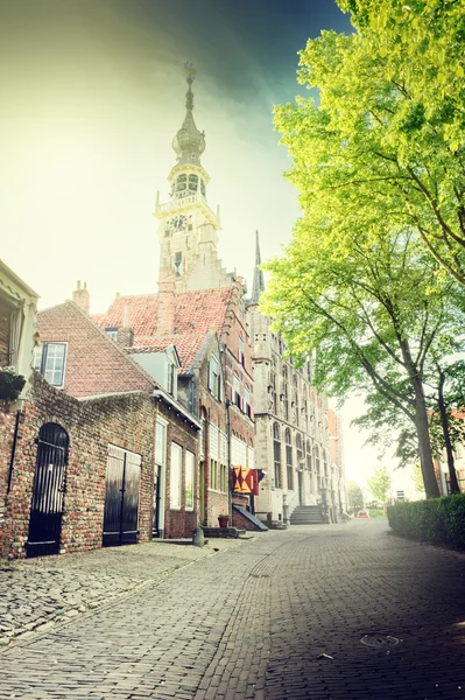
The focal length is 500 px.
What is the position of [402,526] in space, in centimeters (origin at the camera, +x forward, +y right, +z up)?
(2056, 694, -721)

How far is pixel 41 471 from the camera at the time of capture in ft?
31.7

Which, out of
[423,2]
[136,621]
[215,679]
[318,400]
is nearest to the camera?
[215,679]

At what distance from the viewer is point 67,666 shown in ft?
13.6

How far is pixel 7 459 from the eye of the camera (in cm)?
860

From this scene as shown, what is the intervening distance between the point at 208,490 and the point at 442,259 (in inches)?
616

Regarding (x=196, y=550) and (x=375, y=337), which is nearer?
(x=196, y=550)

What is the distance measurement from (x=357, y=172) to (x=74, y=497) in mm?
9582

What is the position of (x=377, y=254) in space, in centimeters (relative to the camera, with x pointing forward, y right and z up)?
(1650, 473, 311)

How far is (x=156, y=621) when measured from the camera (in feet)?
18.9

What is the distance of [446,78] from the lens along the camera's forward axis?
6812 millimetres

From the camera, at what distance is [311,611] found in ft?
21.0

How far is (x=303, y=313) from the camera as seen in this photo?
18.3 metres

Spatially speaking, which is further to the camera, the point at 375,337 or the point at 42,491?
the point at 375,337

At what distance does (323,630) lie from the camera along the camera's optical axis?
17.9ft

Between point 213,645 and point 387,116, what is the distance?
32.3 ft

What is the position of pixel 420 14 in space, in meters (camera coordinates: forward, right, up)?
(6.45, 2.40, 4.29)

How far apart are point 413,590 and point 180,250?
189 feet

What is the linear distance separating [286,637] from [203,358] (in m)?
16.9

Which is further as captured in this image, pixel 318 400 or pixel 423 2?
pixel 318 400

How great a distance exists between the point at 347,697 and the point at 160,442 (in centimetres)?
1363

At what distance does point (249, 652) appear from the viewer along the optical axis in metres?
4.77

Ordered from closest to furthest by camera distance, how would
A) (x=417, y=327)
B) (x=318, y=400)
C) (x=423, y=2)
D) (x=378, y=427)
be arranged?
1. (x=423, y=2)
2. (x=417, y=327)
3. (x=378, y=427)
4. (x=318, y=400)
